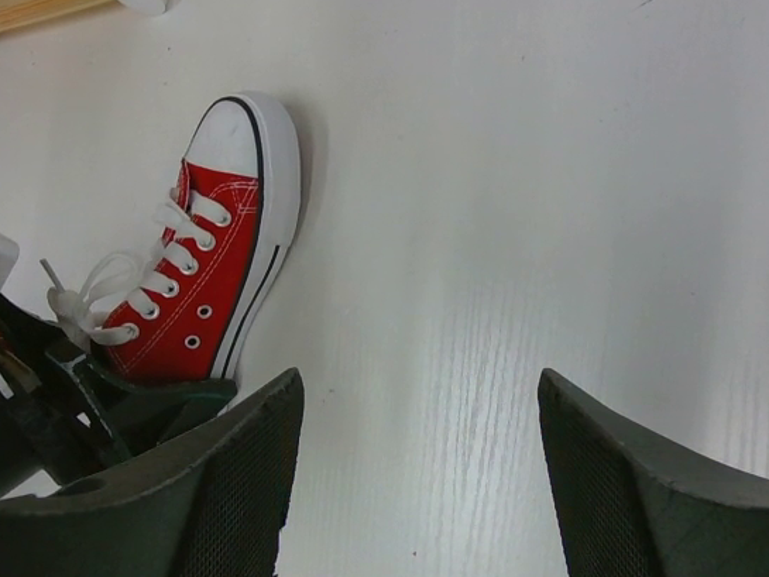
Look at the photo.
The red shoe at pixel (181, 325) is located 217 mm from the end effector's fingertips.
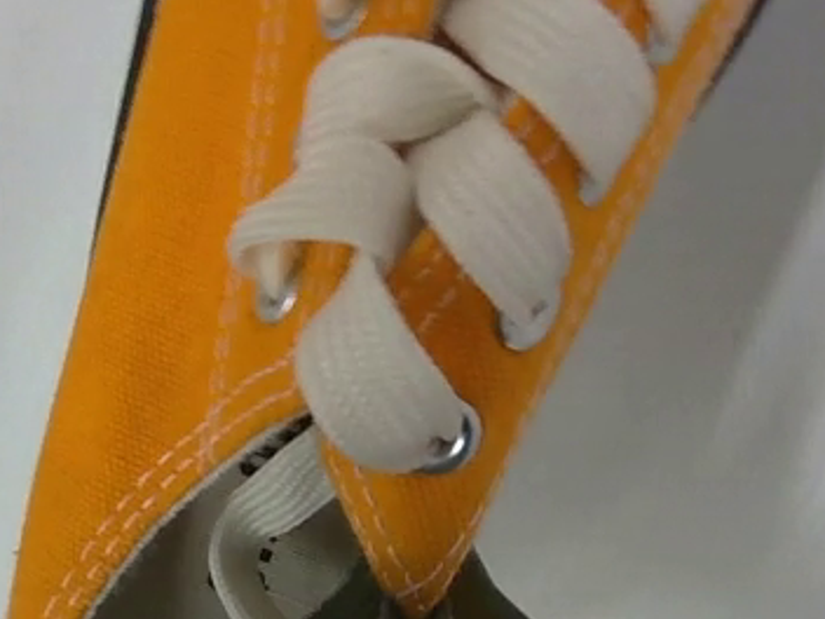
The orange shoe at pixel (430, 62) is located 73 mm from the end effector's fingertips.
